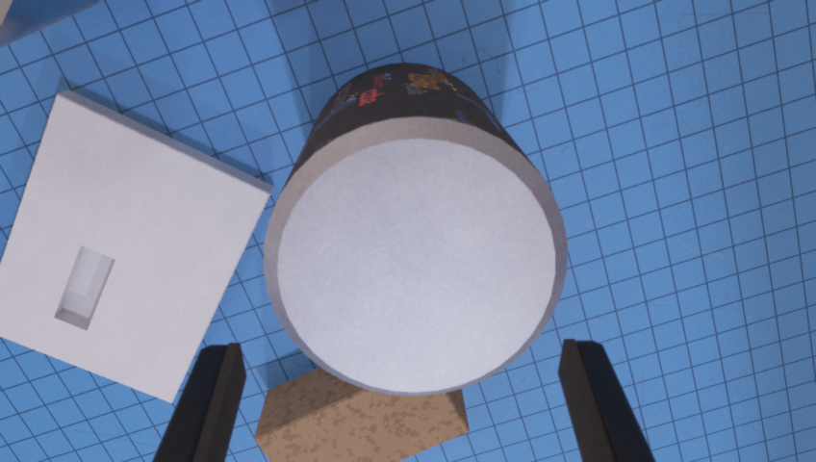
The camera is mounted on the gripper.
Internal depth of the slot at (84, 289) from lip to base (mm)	6 mm
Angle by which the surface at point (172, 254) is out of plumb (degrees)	90°
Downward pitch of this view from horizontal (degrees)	69°
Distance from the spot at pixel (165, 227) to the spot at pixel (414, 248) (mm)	141 mm
